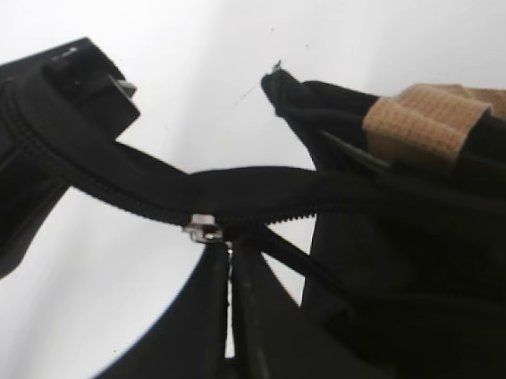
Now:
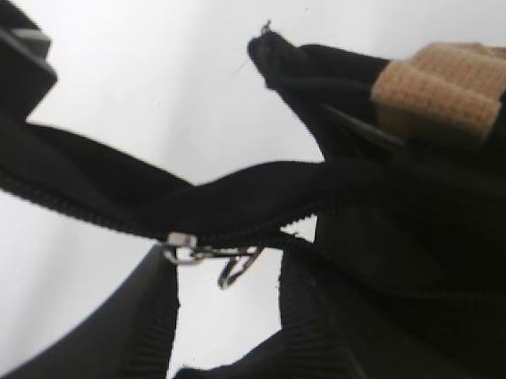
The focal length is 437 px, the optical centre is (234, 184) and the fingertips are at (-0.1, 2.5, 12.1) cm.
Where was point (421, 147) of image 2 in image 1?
[403, 169]
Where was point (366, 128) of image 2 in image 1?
[358, 152]
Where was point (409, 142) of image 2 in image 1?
[394, 165]
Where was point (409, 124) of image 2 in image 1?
[394, 151]
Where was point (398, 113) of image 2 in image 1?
[384, 142]
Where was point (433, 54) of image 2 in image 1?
[416, 93]
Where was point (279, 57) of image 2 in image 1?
[287, 90]
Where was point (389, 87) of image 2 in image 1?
[377, 118]
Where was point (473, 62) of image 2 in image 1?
[449, 101]
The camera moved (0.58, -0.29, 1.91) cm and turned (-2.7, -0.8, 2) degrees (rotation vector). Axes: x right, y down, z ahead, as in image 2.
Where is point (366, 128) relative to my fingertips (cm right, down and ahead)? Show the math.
Same point in image 1: (358, 152)
Lens distortion: small
With the camera's turn undone = (358, 152) rotated by (2.7, 0.8, -2) degrees = (364, 127)
Disparity in x = 364 - 366 = -2 px, too small to triangulate
Estimated depth ≈ 11.2 cm
Right of the camera = (x - centre x) · depth / focal length = (366 - 234) · 11.2 / 437 = 3.4 cm
Down from the camera = (y - centre y) · depth / focal length = (128 - 184) · 11.2 / 437 = -1.4 cm
Offset = (right, down, depth) - fingertips = (3.4, -1.4, 11.2) - (-0.1, 2.5, 12.1) = (3.5, -3.9, -0.9) cm
Would closing now pinch that exact spot? no
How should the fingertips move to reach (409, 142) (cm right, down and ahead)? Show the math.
Same point in image 1: (394, 165)
Lens distortion: small
With the camera's turn undone = (394, 165) rotated by (2.7, 0.8, -2) degrees = (400, 138)
Disparity in x = 400 - 409 = -9 px, too small to triangulate
Estimated depth ≈ 10.8 cm
Right of the camera = (x - centre x) · depth / focal length = (409 - 234) · 10.8 / 437 = 4.3 cm
Down from the camera = (y - centre y) · depth / focal length = (142 - 184) · 10.8 / 437 = -1.0 cm
Offset = (right, down, depth) - fingertips = (4.3, -1.0, 10.8) - (-0.1, 2.5, 12.1) = (4.4, -3.5, -1.3) cm
Would closing now pinch that exact spot? no
